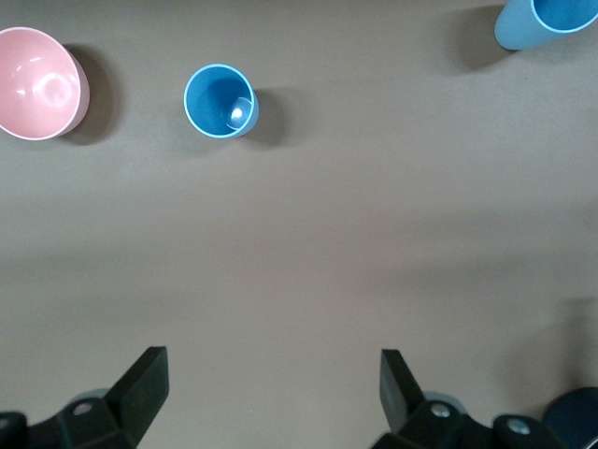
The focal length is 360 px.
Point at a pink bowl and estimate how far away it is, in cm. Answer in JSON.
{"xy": [44, 88], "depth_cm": 49.4}
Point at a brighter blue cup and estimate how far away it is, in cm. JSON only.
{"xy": [220, 100], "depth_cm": 47.7}
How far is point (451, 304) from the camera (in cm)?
54.3
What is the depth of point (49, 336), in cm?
58.3
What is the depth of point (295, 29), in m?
0.476
